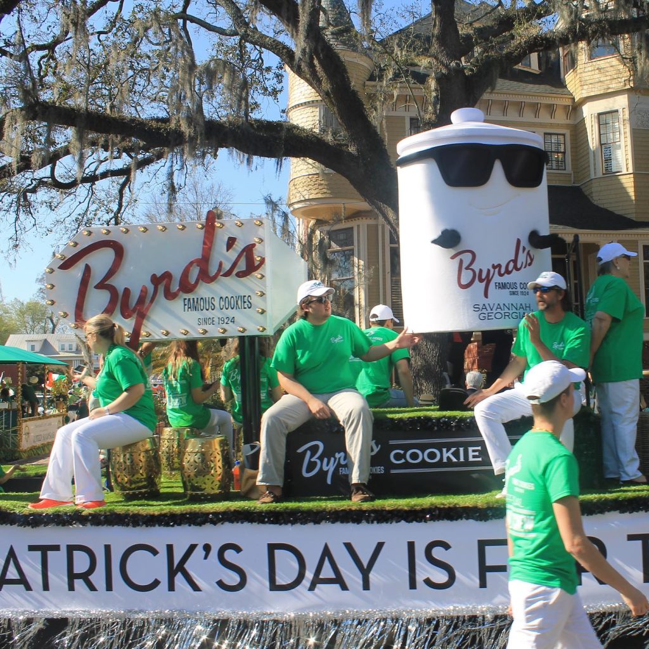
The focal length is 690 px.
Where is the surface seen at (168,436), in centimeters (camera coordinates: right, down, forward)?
(-132, 95, 589)

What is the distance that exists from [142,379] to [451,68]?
255 inches

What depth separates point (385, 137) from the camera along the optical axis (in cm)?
1659

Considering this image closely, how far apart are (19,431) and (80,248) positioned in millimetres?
11952

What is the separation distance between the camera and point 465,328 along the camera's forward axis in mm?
4816

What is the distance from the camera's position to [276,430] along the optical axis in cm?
456

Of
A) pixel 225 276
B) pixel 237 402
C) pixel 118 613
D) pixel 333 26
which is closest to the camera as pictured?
pixel 118 613

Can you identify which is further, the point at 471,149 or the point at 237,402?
the point at 237,402

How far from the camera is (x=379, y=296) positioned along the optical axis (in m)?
18.4

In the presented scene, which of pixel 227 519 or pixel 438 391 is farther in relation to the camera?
pixel 438 391

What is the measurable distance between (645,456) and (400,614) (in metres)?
2.32

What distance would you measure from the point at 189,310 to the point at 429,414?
187 centimetres

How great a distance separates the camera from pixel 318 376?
480cm

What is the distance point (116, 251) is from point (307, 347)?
5.24ft

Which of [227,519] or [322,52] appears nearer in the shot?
[227,519]

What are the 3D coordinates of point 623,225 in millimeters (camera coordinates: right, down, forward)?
(7838, -2579, 18188)

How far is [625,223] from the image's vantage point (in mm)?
18328

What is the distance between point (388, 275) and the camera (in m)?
18.4

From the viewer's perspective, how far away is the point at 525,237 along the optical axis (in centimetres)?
493

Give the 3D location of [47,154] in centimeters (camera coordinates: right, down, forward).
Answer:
(-369, -226, 926)

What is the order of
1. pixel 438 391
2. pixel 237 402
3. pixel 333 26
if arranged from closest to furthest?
1. pixel 237 402
2. pixel 438 391
3. pixel 333 26

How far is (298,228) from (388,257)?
2853 millimetres

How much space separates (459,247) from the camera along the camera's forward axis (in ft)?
15.9
